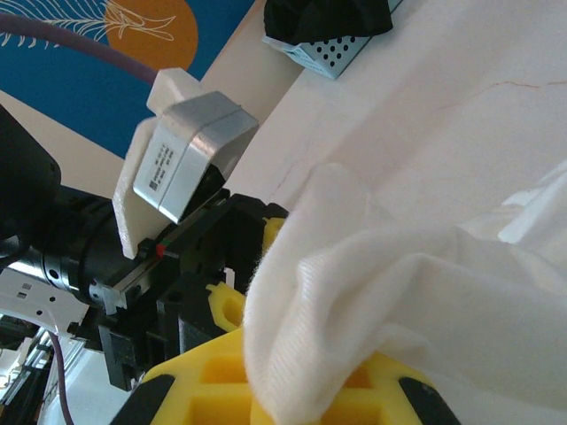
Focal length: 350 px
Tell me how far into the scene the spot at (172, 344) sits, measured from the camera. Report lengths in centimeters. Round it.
~14 centimeters

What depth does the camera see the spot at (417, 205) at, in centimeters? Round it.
~32 centimeters

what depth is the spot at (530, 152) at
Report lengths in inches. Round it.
~10 inches

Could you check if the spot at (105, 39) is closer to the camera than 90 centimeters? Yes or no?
yes

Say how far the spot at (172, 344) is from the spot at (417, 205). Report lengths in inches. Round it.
~10 inches

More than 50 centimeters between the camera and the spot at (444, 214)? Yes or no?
no

